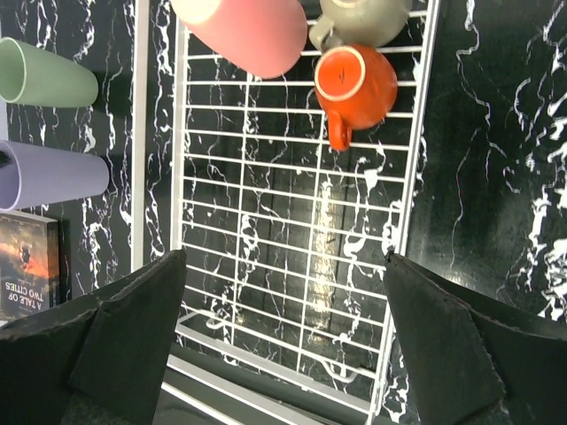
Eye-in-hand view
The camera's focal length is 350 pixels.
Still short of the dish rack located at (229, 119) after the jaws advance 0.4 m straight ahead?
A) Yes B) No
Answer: B)
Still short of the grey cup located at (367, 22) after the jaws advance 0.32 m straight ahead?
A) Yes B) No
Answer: B)
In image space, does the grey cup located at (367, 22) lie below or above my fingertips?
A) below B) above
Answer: B)
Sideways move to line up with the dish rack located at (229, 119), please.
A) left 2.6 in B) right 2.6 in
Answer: A)
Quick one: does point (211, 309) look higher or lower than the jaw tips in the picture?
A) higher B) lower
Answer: B)
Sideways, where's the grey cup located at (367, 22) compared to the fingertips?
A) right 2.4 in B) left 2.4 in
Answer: A)
